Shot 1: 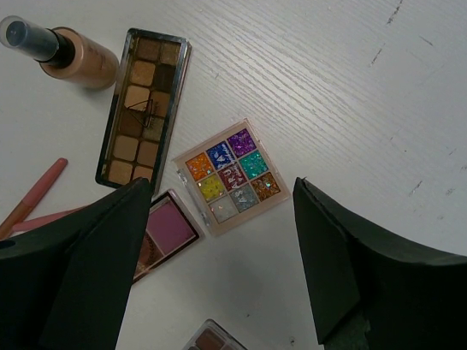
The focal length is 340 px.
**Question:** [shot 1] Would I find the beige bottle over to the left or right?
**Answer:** left

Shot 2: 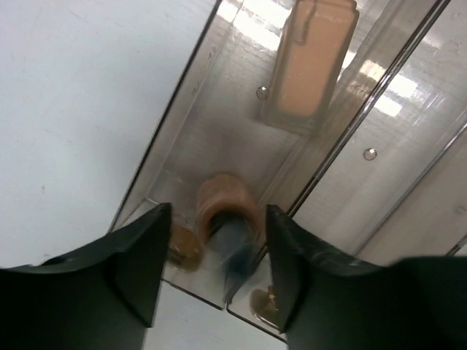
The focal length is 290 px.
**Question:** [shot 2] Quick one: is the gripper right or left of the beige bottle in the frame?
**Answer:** left

